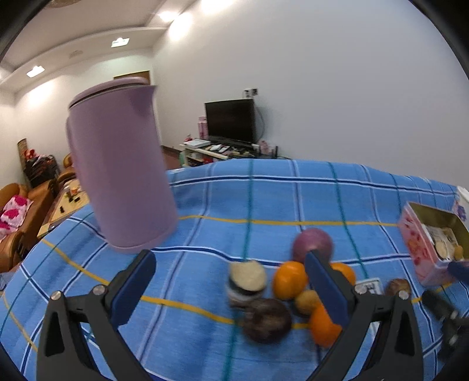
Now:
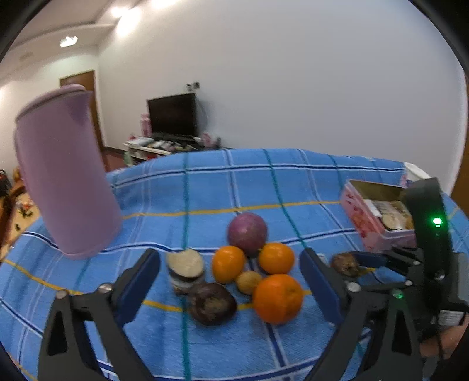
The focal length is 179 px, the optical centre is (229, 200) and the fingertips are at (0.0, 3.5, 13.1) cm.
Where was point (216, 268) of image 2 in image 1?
[277, 284]
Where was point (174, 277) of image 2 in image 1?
[233, 289]
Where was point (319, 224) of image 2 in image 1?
[377, 247]
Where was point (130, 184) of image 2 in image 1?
[189, 185]
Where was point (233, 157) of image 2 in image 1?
[299, 168]
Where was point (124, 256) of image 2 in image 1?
[179, 258]
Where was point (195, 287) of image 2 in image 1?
[255, 302]
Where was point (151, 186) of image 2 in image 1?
[212, 189]
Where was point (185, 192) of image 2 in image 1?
[249, 199]
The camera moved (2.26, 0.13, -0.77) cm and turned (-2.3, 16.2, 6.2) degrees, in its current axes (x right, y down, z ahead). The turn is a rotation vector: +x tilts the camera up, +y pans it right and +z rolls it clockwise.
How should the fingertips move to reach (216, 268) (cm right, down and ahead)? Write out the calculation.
Match in image 1: (277, 284)
Lens distortion: too large to triangulate
Depth ≈ 17.1 cm
Right of the camera ≈ -1.4 cm
Down from the camera ≈ 6.9 cm
From the fingertips = (right, down, depth) - fingertips = (-1.4, 6.9, 17.1) - (0.0, 3.5, 13.1) = (-1.4, 3.4, 4.0) cm
Between the fingers? no
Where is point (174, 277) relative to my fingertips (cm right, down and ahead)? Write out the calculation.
Match in image 1: (233, 289)
Lens distortion: too large to triangulate
Depth ≈ 15.0 cm
Right of the camera ≈ -5.1 cm
Down from the camera ≈ 7.2 cm
From the fingertips = (right, down, depth) - fingertips = (-5.1, 7.2, 15.0) - (0.0, 3.5, 13.1) = (-5.1, 3.7, 1.9) cm
Between the fingers? no
